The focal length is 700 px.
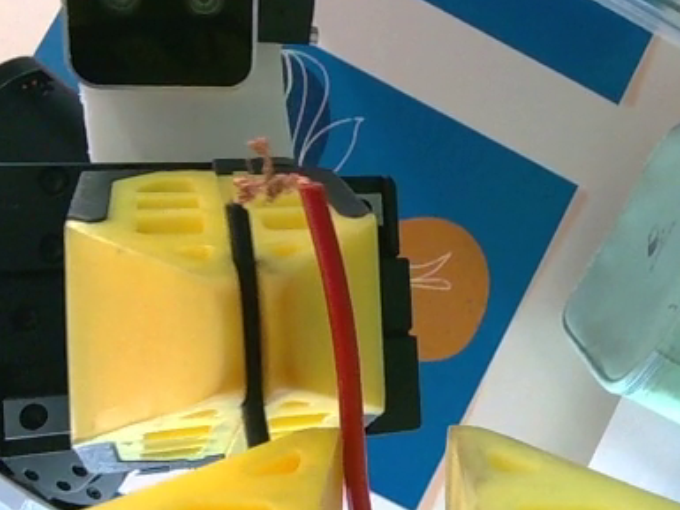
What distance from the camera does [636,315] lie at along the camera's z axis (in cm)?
57.8

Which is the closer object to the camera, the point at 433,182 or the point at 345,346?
the point at 345,346

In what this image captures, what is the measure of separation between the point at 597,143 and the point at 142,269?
77.3 cm

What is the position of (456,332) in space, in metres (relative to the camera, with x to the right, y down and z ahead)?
(0.132, 0.087, 0.782)

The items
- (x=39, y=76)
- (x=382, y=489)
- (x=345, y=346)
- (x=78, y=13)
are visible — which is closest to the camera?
(x=345, y=346)

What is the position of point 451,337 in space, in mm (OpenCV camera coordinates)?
(126, 93, 782)

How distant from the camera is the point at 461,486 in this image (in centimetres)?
7.9

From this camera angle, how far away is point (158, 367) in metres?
0.096

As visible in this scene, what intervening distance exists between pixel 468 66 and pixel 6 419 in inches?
27.92

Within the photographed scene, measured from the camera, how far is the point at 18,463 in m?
0.272

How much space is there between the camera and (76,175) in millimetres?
156

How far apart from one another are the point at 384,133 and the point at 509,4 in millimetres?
214

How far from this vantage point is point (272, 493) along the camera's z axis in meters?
0.075

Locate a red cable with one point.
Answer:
[334,320]

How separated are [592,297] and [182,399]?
25.83 inches

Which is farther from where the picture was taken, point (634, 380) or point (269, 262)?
point (634, 380)

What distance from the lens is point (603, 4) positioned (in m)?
0.784

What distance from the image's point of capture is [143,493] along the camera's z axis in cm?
7.5
